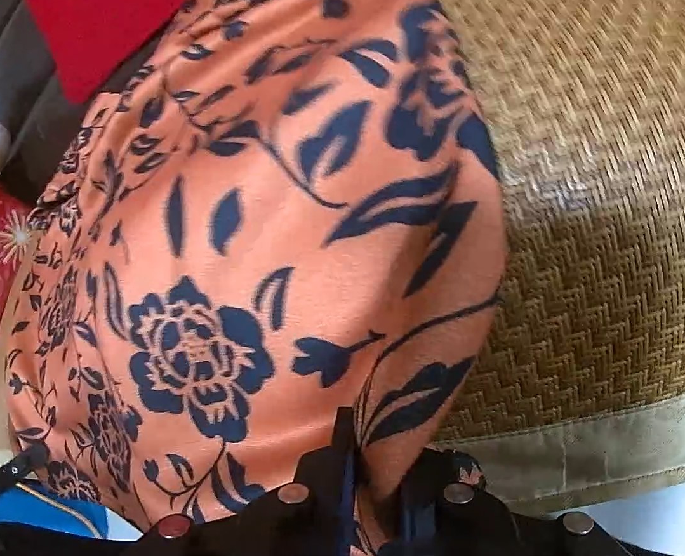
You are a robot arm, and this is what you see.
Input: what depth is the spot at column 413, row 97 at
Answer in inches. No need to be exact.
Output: 4 in
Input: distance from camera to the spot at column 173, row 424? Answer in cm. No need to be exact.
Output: 14 cm
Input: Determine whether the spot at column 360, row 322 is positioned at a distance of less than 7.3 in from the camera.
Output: yes
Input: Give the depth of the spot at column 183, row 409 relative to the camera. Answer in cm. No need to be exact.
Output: 14 cm
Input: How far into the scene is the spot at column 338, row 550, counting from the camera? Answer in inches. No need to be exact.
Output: 2 in
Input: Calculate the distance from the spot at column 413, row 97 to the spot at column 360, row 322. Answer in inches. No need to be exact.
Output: 3 in
